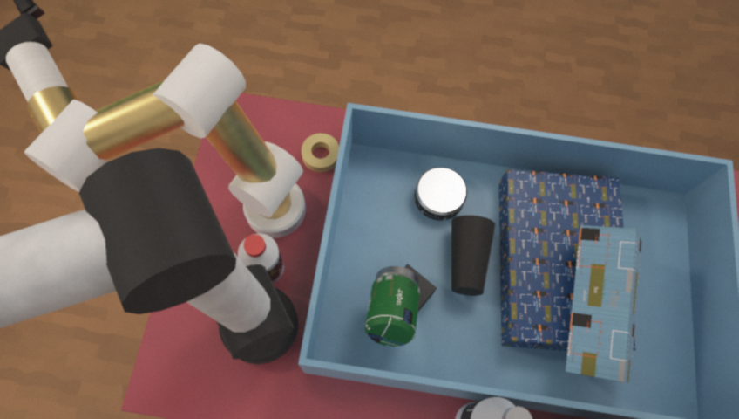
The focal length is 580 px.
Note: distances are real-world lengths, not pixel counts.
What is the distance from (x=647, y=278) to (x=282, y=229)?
0.596 meters

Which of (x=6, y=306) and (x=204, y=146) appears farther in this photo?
(x=204, y=146)

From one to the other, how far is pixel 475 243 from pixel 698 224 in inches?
14.99

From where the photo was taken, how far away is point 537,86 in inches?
84.57

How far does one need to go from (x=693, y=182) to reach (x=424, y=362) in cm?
53.5

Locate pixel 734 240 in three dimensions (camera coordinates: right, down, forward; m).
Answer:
(0.532, 0.045, 0.839)

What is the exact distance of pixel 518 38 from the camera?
2224 millimetres

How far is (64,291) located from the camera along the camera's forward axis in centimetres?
42.4

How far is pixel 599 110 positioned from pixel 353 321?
1.599m

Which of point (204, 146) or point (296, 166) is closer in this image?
point (296, 166)

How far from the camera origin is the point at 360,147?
1.002 metres

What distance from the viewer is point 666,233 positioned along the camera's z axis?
0.966 meters

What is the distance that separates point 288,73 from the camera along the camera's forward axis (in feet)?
6.980

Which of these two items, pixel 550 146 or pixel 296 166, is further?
pixel 550 146

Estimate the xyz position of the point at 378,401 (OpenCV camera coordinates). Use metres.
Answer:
(0.014, 0.284, 0.855)

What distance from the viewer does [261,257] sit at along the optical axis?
2.681ft

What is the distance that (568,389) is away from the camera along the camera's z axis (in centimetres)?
86.8

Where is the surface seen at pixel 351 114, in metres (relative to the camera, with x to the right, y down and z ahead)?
(-0.028, -0.148, 0.903)

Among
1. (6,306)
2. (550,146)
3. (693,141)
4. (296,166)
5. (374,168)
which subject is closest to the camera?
(6,306)

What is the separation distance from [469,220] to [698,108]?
1691mm

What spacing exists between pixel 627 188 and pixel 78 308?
1.602 meters

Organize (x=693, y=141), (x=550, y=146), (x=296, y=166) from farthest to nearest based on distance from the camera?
(x=693, y=141), (x=550, y=146), (x=296, y=166)

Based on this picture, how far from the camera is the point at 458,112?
6.876 feet
